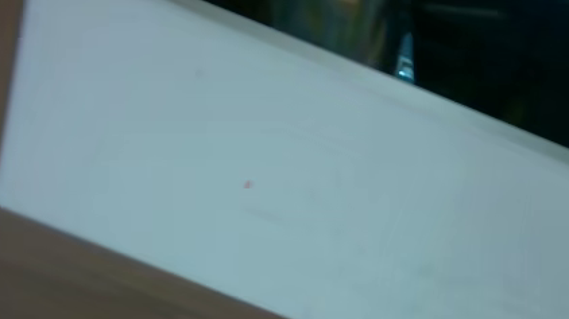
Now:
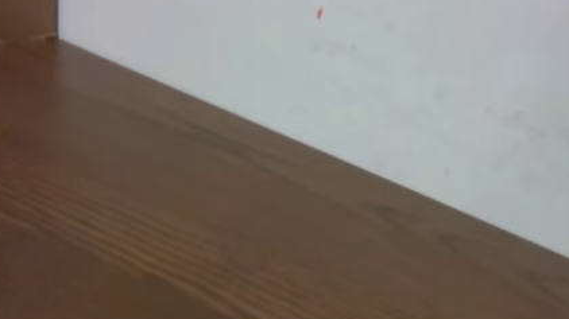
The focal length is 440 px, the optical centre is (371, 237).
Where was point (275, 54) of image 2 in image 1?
[208, 218]
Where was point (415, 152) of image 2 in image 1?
[340, 302]
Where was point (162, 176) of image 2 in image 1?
out of view
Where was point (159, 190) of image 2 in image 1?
out of view
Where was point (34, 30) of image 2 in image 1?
out of view
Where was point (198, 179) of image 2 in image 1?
out of view
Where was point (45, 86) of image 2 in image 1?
out of view
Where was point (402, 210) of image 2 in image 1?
out of view
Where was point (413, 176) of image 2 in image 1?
out of view
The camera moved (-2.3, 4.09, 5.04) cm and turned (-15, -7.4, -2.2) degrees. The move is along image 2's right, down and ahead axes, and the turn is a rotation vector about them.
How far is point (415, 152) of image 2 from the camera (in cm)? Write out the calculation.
Same point in image 1: (340, 302)
Lens distortion: small
Without the rotation = (340, 302) rotated by (15, 7.4, 2.2) degrees = (397, 186)
Shift in y = 186 - 152 = 34 px
Pixels from centre = 186 - 237 = -51 px
Depth = (focal length * move down - pixels from centre * move ahead) / shift = (440 * 4.09 - (-51) * 5.04) / 34 = (1799.6 - (-257.04)) / 34 = 2056.64 / 34 = 60.5 cm
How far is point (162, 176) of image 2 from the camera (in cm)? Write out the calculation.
Same point in image 1: out of view, so can't triangulate
Depth: about 42.7 cm
